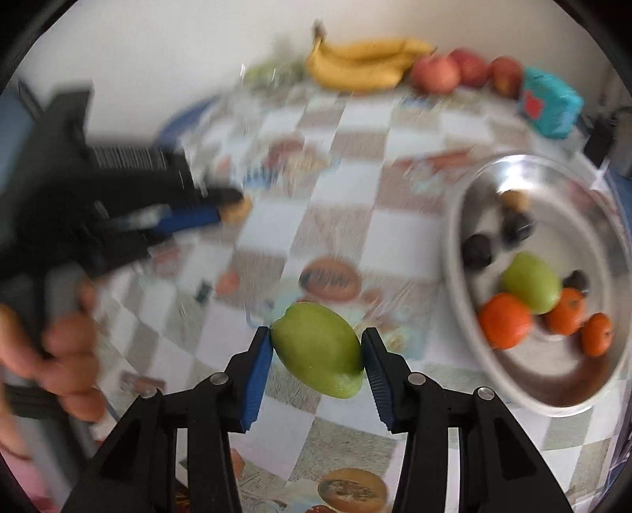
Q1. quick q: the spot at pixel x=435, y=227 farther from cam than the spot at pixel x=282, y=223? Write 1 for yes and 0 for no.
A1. 0

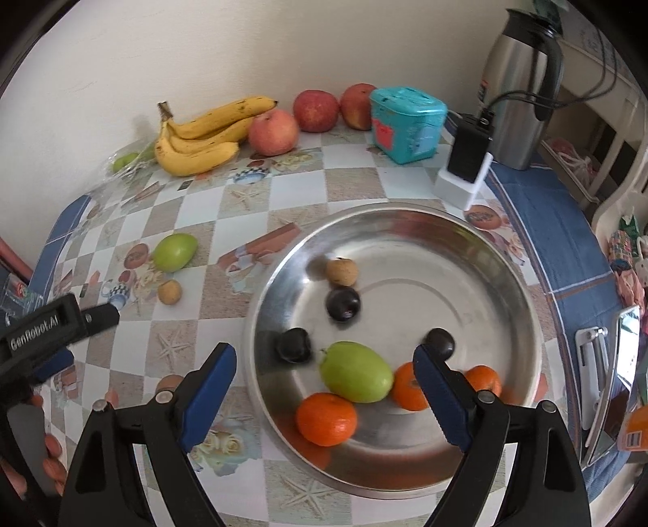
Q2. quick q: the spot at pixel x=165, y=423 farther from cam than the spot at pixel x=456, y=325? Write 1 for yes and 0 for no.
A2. 0

